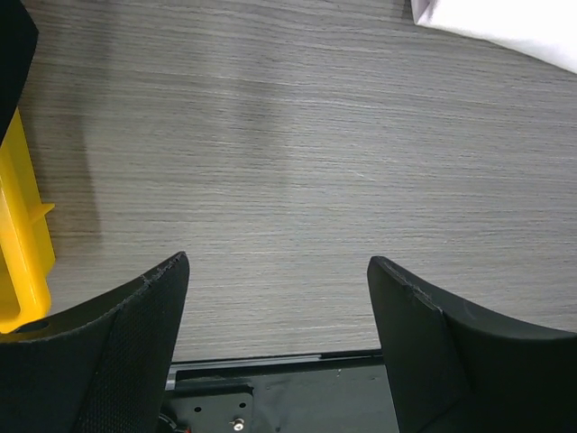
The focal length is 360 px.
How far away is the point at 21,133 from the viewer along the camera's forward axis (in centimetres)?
20.8

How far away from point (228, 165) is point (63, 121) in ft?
0.35

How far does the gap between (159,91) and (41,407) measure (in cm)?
20.8

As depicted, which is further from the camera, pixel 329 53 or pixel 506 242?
pixel 506 242

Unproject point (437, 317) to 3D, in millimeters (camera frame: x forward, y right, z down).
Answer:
(84, 35, 24)

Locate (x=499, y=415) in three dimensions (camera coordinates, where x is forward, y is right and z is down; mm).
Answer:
(65, 39, 36)

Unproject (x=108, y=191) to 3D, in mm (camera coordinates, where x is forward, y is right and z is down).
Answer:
(243, -125, -19)

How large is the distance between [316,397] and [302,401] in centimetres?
1.5

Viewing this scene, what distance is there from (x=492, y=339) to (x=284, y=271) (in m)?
0.24

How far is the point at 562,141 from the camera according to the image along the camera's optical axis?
30.7 centimetres

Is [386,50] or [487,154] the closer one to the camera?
[386,50]

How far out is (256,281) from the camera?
0.958 feet

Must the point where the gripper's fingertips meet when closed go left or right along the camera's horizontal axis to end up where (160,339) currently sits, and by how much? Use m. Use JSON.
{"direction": "left", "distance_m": 0.038}

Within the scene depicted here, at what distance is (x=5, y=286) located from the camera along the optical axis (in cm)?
21.2

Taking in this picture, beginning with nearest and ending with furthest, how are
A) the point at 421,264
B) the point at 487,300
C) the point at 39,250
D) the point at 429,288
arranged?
the point at 429,288 < the point at 39,250 < the point at 421,264 < the point at 487,300

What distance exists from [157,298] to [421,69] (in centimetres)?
24.4

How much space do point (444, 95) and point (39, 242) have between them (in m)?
0.30

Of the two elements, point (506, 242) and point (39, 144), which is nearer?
point (39, 144)

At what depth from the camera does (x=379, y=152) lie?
0.903 feet

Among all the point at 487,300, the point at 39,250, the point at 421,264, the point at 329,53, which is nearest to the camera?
the point at 39,250

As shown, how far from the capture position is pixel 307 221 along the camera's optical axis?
283 mm

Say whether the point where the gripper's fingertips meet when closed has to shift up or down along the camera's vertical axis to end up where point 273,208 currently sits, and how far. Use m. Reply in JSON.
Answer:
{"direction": "up", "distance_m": 0.026}

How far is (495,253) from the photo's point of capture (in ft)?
1.10

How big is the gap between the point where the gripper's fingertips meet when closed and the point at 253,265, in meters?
0.14

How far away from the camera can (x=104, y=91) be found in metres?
0.22

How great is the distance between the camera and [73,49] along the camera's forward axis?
0.693ft

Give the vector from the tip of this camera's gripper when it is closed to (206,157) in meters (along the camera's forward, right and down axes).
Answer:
(0.100, -0.055, -0.061)
